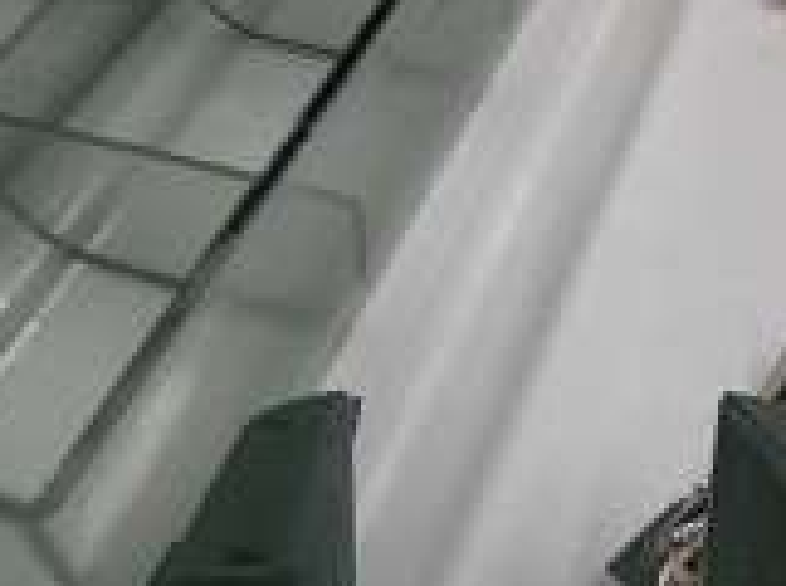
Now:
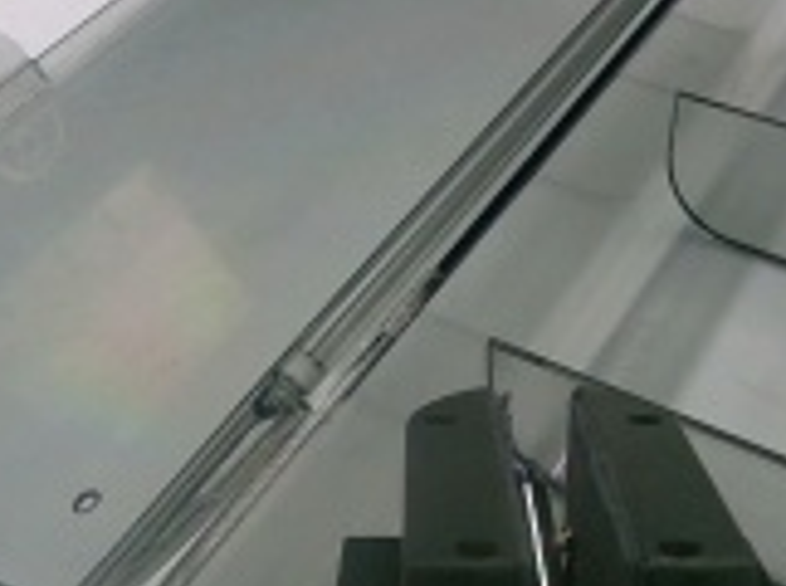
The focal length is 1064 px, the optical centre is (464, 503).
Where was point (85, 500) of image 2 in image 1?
out of view
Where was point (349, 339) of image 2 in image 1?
out of view
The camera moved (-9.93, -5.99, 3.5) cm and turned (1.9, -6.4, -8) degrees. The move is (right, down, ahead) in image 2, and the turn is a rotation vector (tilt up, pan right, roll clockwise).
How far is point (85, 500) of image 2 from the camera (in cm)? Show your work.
Match in image 1: out of view, so can't triangulate
Depth ≈ 15.6 cm
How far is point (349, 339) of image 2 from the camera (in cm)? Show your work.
Match in image 1: out of view, so can't triangulate
Depth ≈ 11.0 cm
